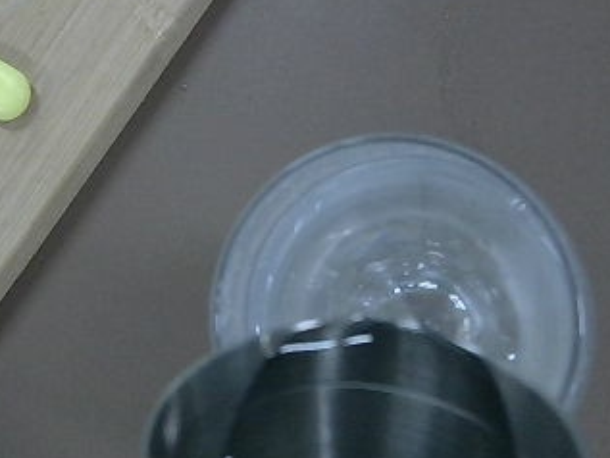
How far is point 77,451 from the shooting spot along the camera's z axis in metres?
0.36

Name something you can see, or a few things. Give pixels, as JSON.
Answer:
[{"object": "wine", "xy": [430, 289]}]

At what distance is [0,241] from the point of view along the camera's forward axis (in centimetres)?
36.3

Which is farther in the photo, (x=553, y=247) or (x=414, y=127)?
(x=414, y=127)

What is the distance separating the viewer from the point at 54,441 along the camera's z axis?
36.6cm

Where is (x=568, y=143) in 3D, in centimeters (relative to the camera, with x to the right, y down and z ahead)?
(9.9, -3.2, 34.2)

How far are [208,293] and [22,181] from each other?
90 millimetres

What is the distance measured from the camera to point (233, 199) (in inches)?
14.30

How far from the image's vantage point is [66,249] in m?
0.37

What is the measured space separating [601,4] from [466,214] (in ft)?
0.70

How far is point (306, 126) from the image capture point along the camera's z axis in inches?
14.21

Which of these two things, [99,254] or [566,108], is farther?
[99,254]

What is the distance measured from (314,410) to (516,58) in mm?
209

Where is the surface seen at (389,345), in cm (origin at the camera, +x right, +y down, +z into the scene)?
(1.7, 2.3, 18.1)

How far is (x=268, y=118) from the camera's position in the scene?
1.195ft

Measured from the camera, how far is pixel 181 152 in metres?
0.37

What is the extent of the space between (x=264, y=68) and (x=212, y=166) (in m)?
0.05

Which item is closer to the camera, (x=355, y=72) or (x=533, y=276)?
(x=533, y=276)
